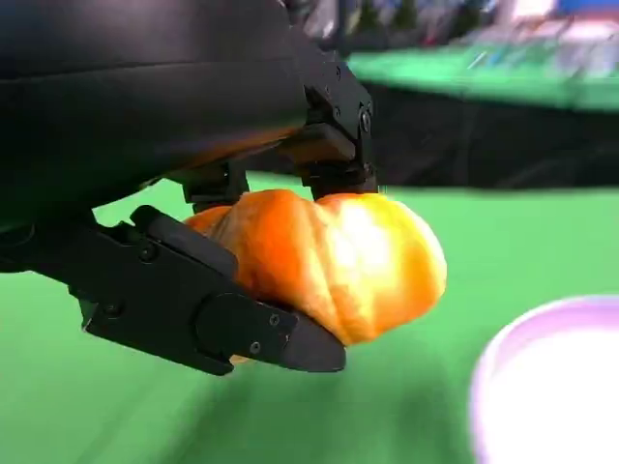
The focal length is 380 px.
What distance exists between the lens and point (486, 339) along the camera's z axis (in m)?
0.221

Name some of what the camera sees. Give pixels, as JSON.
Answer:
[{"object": "bread", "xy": [329, 262]}]
